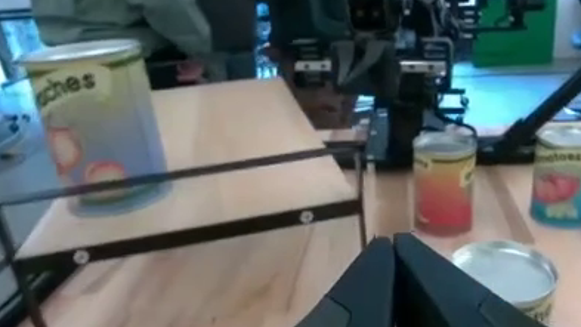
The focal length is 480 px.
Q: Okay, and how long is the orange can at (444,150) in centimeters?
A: 11.0 cm
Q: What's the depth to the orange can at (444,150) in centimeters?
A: 48.7 cm
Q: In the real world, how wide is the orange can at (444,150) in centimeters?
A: 6.0 cm
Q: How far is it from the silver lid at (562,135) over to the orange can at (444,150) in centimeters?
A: 13.6 cm
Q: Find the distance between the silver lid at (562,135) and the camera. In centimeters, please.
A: 51.1 cm
